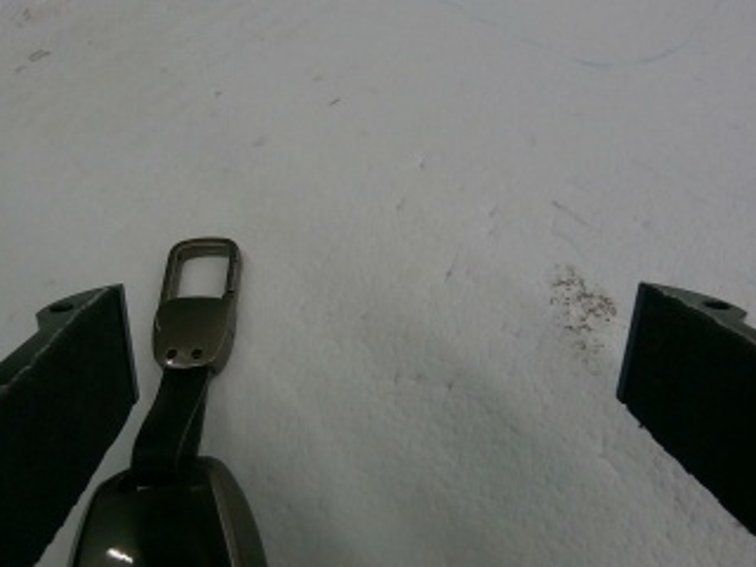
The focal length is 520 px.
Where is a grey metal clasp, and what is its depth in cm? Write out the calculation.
Pixel: (194, 320)
Edges: (161, 300), (233, 307)
Span in pixels = √((233 − 161)² + (307 − 300)²) = 72 px
Actual span ≈ 2.0 cm
Distance from the camera = focal length × actual span ÷ span in pixels = 520 × 2.0 ÷ 72 = 14.4 cm
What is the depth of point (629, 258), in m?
0.15
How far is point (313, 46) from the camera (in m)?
0.20
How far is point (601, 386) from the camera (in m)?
0.13
